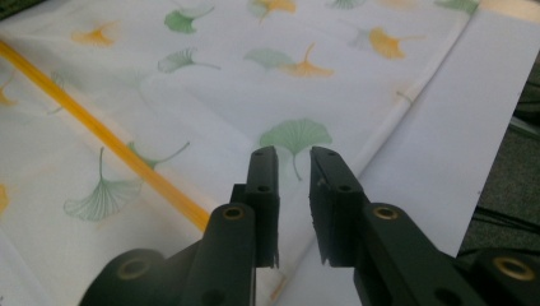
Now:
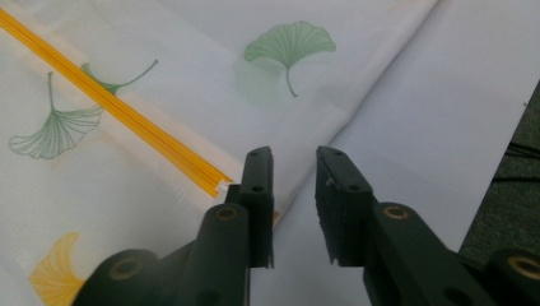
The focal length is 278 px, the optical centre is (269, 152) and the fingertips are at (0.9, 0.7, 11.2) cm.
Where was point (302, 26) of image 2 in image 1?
[305, 122]
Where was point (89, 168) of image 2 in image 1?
[129, 231]
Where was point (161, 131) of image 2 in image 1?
[190, 202]
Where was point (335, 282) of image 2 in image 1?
out of view
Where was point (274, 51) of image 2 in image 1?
[283, 140]
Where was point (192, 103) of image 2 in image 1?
[216, 180]
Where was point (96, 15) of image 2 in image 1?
[142, 104]
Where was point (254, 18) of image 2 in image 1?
[268, 113]
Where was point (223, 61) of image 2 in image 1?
[242, 146]
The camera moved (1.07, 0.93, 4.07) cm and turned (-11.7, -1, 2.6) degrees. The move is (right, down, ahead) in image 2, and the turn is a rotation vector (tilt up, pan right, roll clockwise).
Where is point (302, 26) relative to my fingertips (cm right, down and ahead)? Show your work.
Same point in image 1: (305, 122)
Lens distortion: small
Corrected for the turn = (305, 122) rotated by (11.7, 1, -2.6) degrees = (309, 60)
Parallax in y = 60 − 26 = 34 px
Pixels from centre = 60 − 152 = -92 px
Depth = (focal length × move down − pixels from centre × move ahead) / parallax = (278 × 0.93 − (-92) × 4.07) / 34 = (258.54 − (-374.44)) / 34 = 632.98 / 34 = 18.6 cm
Right of the camera = (x − centre x) × depth / focal length = (302 − 269) × 18.6 / 278 = 2.2 cm
Down from the camera = (y − centre y) × depth / focal length = (26 − 152) × 18.6 / 278 = -8.4 cm
Offset = (right, down, depth) − fingertips = (2.2, -8.4, 18.6) − (0.9, 0.7, 11.2) = (1.3, -9.1, 7.4) cm
Between the fingers? no
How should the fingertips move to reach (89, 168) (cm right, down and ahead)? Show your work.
Same point in image 1: (129, 231)
Lens distortion: small
Corrected for the turn = (129, 231) rotated by (11.7, 1, -2.6) degrees = (142, 178)
Parallax in x = 142 − 89 = 53 px
Pixels from centre = 142 − 269 = -127 px
Depth = (focal length × move right − pixels from centre × move ahead) / parallax = (278 × 1.07 − (-127) × 4.07) / 53 = (297.46 − (-516.89)) / 53 = 814.35 / 53 = 15.4 cm
Right of the camera = (x − centre x) × depth / focal length = (89 − 269) × 15.4 / 278 = -10.0 cm
Down from the camera = (y − centre y) × depth / focal length = (168 − 152) × 15.4 / 278 = 0.9 cm
Offset = (right, down, depth) − fingertips = (-10.0, 0.9, 15.4) − (0.9, 0.7, 11.2) = (-10.9, 0.2, 4.2) cm
Between the fingers? no
